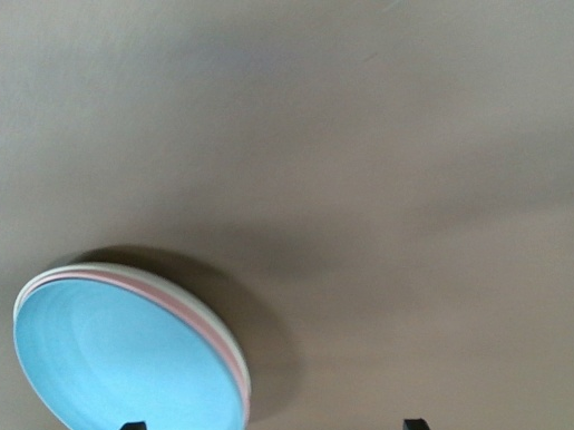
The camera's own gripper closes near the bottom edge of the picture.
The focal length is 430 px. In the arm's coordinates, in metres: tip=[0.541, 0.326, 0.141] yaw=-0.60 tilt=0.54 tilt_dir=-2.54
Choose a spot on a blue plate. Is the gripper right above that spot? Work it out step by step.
Blue plate: pixel (107, 357)
Going straight down, the gripper lands at: (333, 237)
Error right in the image ≈ -0.182 m
Error up in the image ≈ -0.122 m
Image right, in the arm's axes = (cos(yaw), sin(yaw)) = (cos(-0.60), sin(-0.60)) = (0.825, -0.565)
Image up, in the arm's axes = (-sin(yaw), cos(yaw)) = (0.565, 0.825)
Move = error right × image right + error up × image up = -0.182 × (0.825, -0.565) + (-0.122) × (0.565, 0.825) = (-0.219, 0.002) m
Target = tip + move = (0.541, 0.326) + (-0.219, 0.002) = (0.322, 0.328) m
Distance to move = √((-0.219)² + 0.002²) = 0.219 m
Lined up (within 0.02 m)? 0.219 ≥ 0.02, so no
